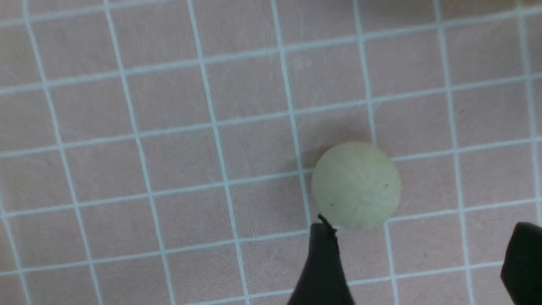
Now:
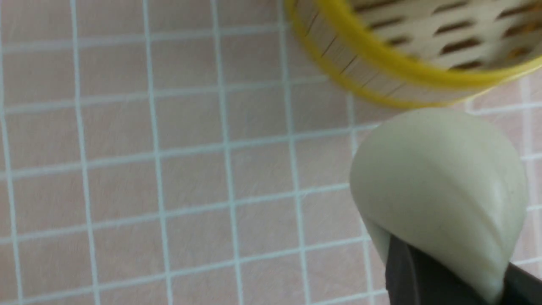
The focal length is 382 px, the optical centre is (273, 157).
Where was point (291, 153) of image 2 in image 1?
[369, 45]
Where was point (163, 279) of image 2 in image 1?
[220, 191]
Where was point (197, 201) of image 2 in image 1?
[253, 107]
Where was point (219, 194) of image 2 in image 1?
[278, 98]
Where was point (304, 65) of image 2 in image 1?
out of view
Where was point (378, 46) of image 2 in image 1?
out of view
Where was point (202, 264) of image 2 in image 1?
[261, 176]
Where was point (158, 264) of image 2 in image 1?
[213, 173]
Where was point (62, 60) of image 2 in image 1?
out of view
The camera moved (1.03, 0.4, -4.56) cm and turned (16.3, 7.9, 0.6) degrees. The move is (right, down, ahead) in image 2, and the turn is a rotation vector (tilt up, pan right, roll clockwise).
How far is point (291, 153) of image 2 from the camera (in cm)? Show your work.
In image 1: (369, 45)
Lens distortion: small
With the camera's turn undone = (369, 45) rotated by (-16.3, -7.9, -0.6) degrees = (311, 157)
Shift in x = 311 - 291 = 20 px
Pixels from centre = 311 - 273 = 38 px
Depth = (focal length × move right - pixels from centre × move ahead) / shift = (382 × 1.03 - 38 × (-4.56)) / 20 = (393.46 - (-173.28)) / 20 = 566.74 / 20 = 28.3 cm
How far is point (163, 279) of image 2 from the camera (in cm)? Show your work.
In image 1: (220, 191)
Lens distortion: small
With the camera's turn undone = (220, 191) rotated by (-16.3, -7.9, -0.6) degrees = (160, 311)
Shift in y = 311 - 279 = 32 px
Pixels from centre = 311 - 157 = 154 px
Depth = (focal length × move down - pixels from centre × move ahead) / shift = (382 × 0.4 - 154 × (-4.56)) / 32 = (152.8 - (-702.24)) / 32 = 855.04 / 32 = 26.7 cm
